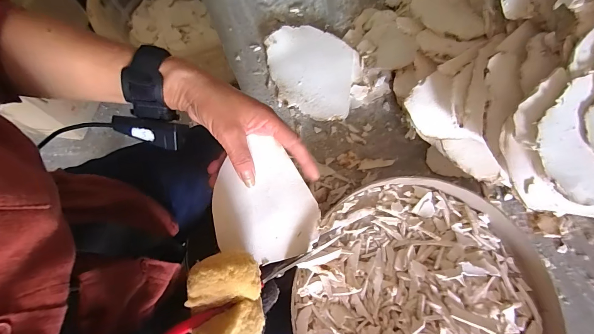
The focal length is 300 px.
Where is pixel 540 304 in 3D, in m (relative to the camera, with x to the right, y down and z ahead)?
(0.299, 0.168, 0.366)

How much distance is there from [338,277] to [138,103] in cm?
29.0

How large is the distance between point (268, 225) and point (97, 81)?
213 millimetres

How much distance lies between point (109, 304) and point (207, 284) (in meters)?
0.123

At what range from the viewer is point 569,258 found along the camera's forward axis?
403mm

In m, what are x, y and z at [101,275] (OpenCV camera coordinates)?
(-0.187, 0.104, 0.288)

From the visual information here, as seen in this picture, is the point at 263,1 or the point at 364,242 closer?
the point at 364,242

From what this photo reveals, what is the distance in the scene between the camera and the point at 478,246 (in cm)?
38.4

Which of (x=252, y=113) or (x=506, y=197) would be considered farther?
(x=506, y=197)

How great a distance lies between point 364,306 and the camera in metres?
0.355

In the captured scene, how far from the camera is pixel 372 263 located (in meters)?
0.370

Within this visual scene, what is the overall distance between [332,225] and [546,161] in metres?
0.225

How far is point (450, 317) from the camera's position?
0.335 m

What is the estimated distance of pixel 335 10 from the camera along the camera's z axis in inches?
20.63

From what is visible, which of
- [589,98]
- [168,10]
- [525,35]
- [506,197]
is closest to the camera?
[589,98]

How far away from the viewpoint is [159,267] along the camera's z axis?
363 millimetres

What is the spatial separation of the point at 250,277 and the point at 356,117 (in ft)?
0.990

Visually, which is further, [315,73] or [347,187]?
[315,73]

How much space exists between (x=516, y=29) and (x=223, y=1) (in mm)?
431

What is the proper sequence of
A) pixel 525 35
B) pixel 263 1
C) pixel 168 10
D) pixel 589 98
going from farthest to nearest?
pixel 168 10
pixel 263 1
pixel 525 35
pixel 589 98

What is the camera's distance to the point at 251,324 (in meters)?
0.244

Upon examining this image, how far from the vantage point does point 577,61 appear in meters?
0.279

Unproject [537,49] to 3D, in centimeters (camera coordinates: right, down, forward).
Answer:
(25.2, -12.3, 31.2)
